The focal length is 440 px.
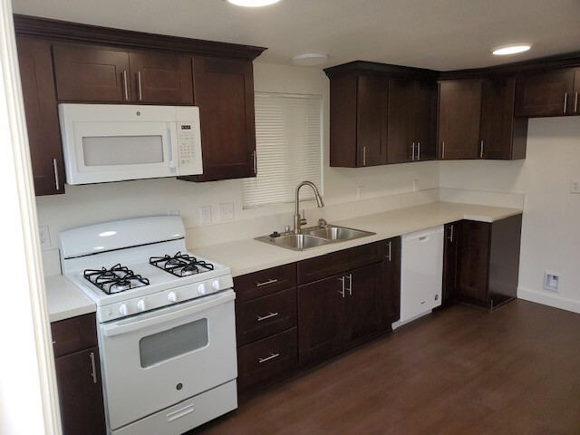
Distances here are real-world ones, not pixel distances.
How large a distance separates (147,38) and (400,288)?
2.49 m

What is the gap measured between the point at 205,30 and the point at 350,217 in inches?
83.6

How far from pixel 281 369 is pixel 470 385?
1.19 meters

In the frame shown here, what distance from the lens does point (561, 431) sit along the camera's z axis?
7.65ft

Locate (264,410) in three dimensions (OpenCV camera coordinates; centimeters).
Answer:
(-15, 113, 258)

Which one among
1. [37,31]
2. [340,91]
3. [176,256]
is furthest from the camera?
[340,91]

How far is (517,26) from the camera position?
2.47 metres

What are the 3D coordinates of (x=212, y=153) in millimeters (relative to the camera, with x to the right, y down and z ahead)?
(-470, -387, 2688)

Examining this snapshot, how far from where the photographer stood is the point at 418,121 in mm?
3967

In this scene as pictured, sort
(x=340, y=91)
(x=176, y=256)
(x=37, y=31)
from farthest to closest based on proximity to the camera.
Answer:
(x=340, y=91) > (x=176, y=256) > (x=37, y=31)

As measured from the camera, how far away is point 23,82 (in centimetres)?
203

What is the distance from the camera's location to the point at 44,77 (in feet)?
6.81

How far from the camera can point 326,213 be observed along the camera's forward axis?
3.74 meters

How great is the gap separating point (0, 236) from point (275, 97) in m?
2.80

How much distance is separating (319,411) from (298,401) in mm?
163

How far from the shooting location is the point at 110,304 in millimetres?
2008

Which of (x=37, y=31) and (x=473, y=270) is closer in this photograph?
(x=37, y=31)

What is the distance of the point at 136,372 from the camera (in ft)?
6.93

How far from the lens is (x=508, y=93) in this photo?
3766mm

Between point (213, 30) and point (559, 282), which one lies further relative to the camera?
point (559, 282)

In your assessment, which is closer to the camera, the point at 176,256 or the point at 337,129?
the point at 176,256

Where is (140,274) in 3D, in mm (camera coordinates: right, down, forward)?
(-812, 307, 2400)

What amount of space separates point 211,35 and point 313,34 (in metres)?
0.57
